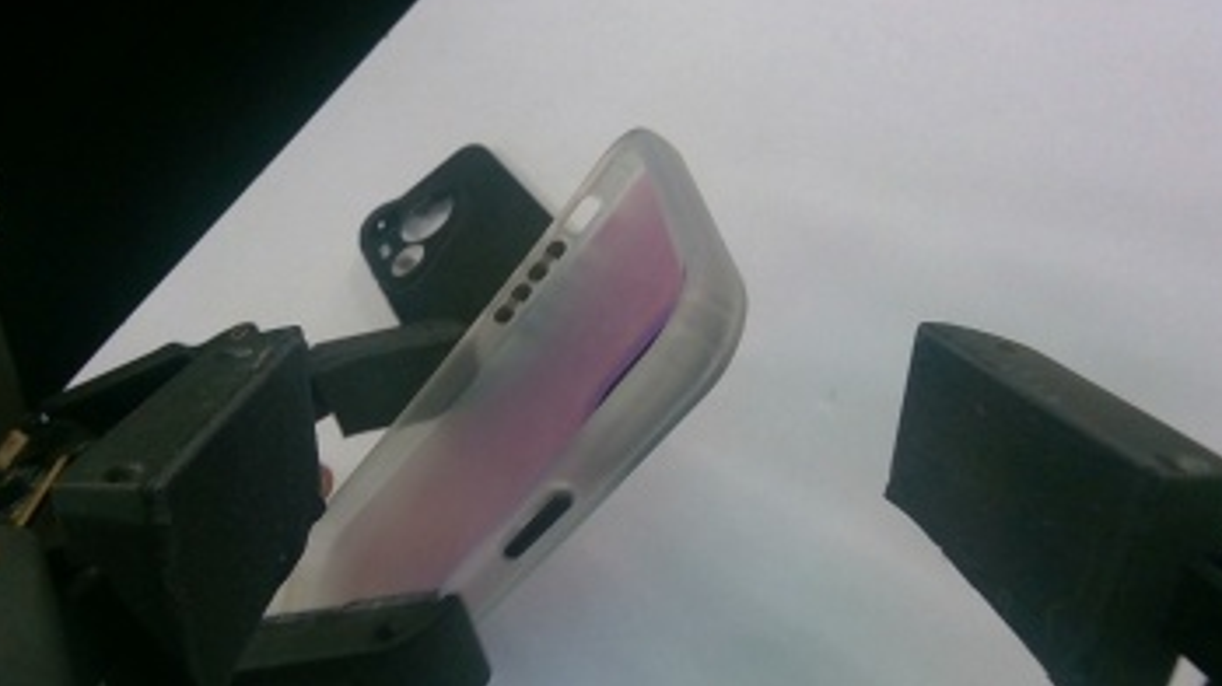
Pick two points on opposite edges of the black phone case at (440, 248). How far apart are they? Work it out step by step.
True span: about 7.7 cm
Opposite edges: (390, 299), (513, 175)
Span in pixels = sqrt((513 - 390)^2 + (299 - 175)^2) = 175 px
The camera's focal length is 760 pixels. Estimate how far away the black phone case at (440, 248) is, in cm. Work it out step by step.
Distance = focal length * true span / span in pixels = 760 * 7.7 / 175 = 33.4 cm
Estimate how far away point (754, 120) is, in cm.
29.9
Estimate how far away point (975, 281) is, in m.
0.219
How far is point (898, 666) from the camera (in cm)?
17.6
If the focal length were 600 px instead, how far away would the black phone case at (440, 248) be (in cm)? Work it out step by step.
Distance = focal length * true span / span in pixels = 600 * 7.7 / 175 = 26.4 cm
